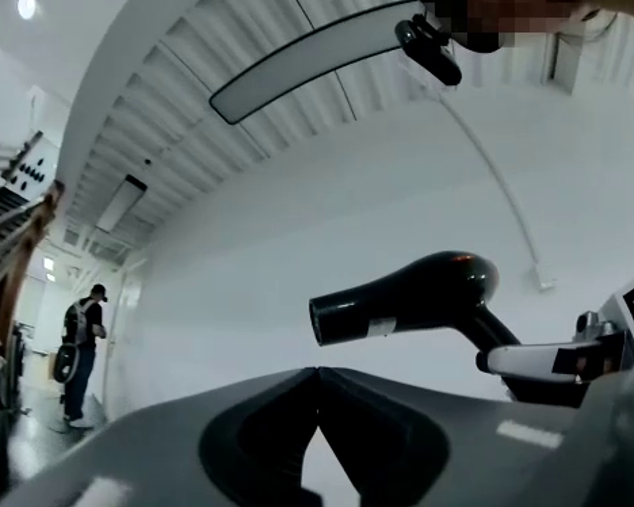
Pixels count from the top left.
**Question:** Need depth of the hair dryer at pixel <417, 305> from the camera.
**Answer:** Somewhere near 16.7 centimeters.

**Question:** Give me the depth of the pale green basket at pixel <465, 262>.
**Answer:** I can't see the pale green basket here.

